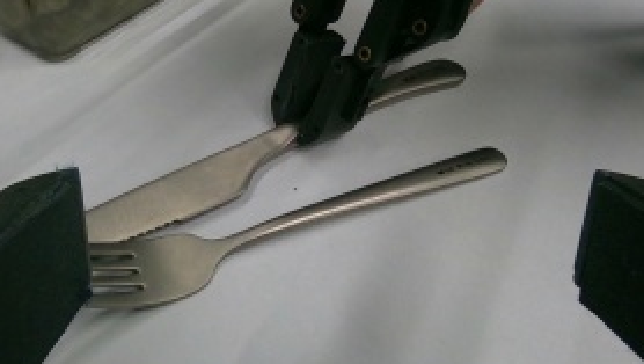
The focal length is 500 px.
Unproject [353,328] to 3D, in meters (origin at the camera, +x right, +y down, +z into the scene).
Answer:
(0.010, 0.046, 0.162)

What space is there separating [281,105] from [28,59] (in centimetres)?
11.6

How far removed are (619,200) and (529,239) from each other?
0.415 ft

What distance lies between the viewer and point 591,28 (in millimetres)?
318

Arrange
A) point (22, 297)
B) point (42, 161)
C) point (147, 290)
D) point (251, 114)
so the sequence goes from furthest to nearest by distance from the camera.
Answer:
1. point (251, 114)
2. point (42, 161)
3. point (147, 290)
4. point (22, 297)

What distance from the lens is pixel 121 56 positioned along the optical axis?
0.735 ft

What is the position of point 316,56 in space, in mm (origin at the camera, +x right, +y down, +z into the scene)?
(-3, -50, 200)

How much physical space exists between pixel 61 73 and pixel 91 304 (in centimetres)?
11.4

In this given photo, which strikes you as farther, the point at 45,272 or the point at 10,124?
the point at 10,124

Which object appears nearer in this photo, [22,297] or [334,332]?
[22,297]

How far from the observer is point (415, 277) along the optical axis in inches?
7.04

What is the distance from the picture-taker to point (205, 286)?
161mm

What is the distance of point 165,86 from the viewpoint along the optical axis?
0.22 meters

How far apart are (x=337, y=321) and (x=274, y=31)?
0.520 ft

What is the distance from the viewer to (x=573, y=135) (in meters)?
0.25

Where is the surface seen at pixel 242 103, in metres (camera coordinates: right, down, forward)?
(-0.036, -0.035, 0.219)

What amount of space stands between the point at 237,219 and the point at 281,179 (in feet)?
0.08

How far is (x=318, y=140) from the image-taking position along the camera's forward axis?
8.08 inches

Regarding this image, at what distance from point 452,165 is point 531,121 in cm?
6.1

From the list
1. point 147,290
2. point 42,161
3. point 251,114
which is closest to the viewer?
point 147,290

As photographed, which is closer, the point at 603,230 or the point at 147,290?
the point at 603,230

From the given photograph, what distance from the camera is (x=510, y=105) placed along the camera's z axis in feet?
0.83

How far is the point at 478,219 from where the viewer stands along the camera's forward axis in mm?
201
